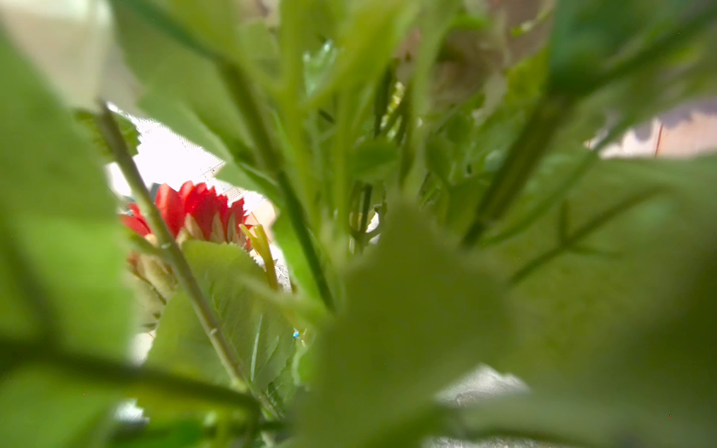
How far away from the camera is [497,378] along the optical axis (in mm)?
80
